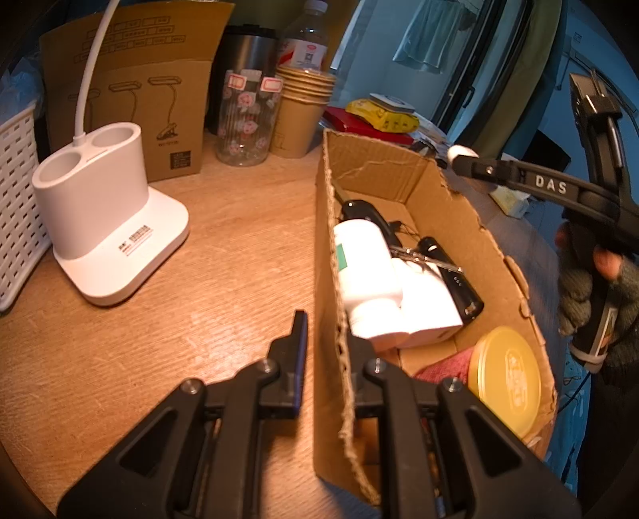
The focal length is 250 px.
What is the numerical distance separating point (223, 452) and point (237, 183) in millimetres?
229

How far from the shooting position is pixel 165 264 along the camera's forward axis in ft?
0.475

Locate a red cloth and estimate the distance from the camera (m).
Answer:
[443,365], 0.107 m

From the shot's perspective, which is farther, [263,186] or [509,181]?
[263,186]

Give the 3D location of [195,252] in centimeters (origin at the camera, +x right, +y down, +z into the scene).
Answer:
(-8.7, -0.4, 16.0)

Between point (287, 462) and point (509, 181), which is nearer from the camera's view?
point (287, 462)

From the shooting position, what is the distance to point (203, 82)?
0.154 metres

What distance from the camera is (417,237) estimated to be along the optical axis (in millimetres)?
238

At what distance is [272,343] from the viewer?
0.315 feet

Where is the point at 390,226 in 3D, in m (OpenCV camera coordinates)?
(0.069, -0.031, 0.224)

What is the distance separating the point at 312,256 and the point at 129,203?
0.149 meters

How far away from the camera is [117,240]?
127 mm

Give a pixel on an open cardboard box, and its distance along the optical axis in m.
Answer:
[332, 248], 0.115 m

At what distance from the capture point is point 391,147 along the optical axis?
0.228 metres

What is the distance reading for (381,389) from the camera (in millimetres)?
70

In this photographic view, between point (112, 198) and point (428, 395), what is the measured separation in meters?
0.202

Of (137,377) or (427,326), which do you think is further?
(427,326)

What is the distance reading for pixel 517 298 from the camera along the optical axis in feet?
0.380

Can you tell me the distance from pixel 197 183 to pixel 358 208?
15.6cm

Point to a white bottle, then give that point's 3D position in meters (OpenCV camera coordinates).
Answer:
(366, 260), at (0.027, 0.001, 0.136)

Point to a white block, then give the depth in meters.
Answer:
(427,304), 0.144 meters

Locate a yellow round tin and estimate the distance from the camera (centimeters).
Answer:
(507,375), 7.5 centimeters
